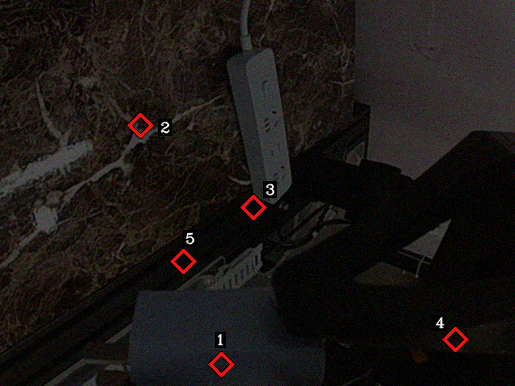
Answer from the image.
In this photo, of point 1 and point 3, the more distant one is point 3.
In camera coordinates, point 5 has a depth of thirty-nine centimetres.
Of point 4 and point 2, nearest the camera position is point 4.
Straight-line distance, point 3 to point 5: eleven centimetres.
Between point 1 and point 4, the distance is five centimetres.
